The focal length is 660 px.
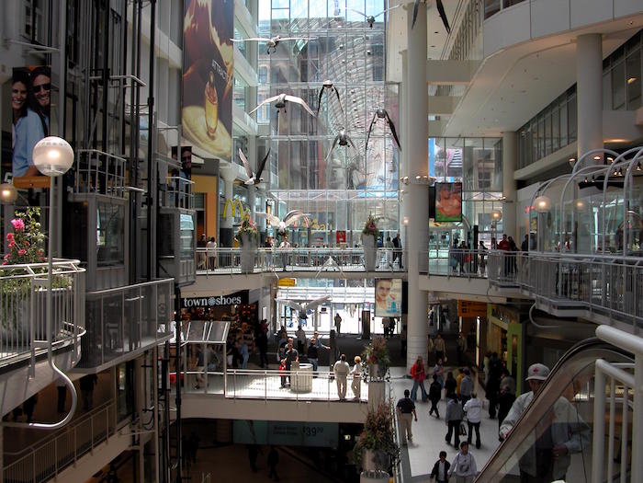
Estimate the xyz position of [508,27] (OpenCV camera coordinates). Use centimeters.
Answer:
(549, -628, 1923)

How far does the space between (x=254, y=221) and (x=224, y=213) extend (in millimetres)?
8161

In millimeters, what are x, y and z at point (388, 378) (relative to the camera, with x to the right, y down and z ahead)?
(1950, 4009, 19188)

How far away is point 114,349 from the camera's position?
10.9m

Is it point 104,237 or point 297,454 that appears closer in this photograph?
point 104,237

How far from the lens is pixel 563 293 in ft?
40.7

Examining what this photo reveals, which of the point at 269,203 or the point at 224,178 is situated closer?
the point at 224,178

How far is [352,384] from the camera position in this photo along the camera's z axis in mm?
19938

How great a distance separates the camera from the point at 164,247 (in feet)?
55.3

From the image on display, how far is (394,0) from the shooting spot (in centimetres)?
2856

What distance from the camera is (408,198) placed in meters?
26.5

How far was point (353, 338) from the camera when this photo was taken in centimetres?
3453

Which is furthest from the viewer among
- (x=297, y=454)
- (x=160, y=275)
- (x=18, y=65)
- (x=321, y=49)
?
(x=321, y=49)

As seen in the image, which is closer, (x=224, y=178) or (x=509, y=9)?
(x=509, y=9)

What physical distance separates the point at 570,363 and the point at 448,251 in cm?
2020

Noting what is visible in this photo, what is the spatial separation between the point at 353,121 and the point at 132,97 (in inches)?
1253

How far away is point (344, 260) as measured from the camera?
2941 centimetres

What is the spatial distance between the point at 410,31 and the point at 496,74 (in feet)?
16.0

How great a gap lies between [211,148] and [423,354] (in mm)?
12658

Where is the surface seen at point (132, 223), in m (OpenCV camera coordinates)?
(-4.49, -0.44, 15.59)

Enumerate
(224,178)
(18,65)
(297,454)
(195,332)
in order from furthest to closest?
(224,178) > (297,454) > (195,332) > (18,65)

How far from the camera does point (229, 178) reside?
3462cm

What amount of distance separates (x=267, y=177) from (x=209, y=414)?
86.9 ft
